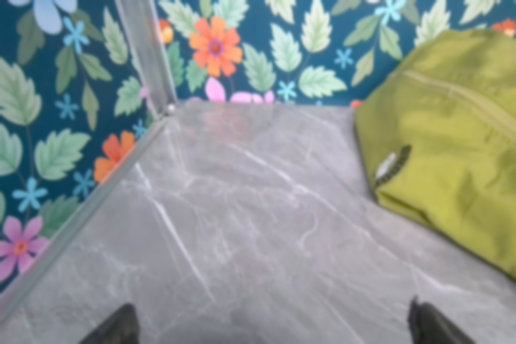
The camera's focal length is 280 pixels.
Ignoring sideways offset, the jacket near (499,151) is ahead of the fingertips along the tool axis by 0.15 meters.
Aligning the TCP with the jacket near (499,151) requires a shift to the right.
